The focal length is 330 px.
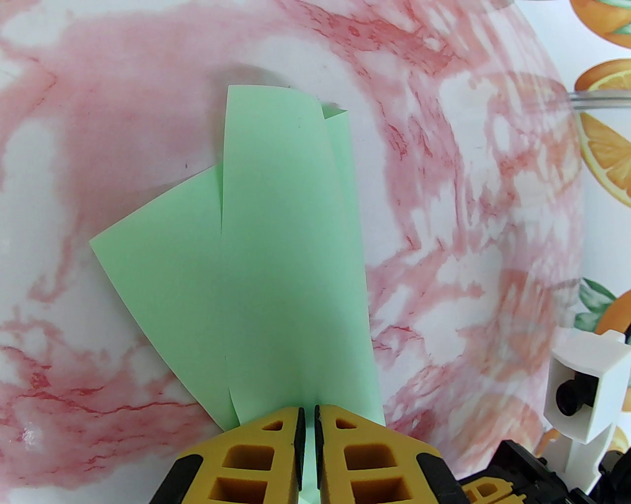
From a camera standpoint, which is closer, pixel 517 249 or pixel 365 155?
pixel 365 155

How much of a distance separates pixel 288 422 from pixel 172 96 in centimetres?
8.4

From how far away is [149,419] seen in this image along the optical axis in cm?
6.8

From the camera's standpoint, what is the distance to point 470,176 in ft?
0.463

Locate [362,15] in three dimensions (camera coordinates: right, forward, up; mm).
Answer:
(21, 96, 88)

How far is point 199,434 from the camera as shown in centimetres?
7.6

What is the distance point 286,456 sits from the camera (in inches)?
2.49

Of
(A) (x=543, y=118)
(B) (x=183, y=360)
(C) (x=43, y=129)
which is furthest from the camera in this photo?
(A) (x=543, y=118)

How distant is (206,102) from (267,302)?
5.2cm

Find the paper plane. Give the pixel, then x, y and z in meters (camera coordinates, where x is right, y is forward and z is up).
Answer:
[276,276], at (-0.007, 0.082, -0.006)

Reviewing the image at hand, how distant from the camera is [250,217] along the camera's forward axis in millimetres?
78

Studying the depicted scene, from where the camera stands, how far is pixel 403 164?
0.366 ft

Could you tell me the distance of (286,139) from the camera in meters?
0.080

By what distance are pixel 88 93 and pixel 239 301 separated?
0.062 metres

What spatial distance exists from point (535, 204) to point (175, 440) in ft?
0.894

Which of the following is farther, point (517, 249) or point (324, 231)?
point (517, 249)

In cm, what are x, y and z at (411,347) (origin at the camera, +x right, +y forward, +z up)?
(4.1, 12.3, -3.7)

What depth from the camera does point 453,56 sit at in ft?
0.437
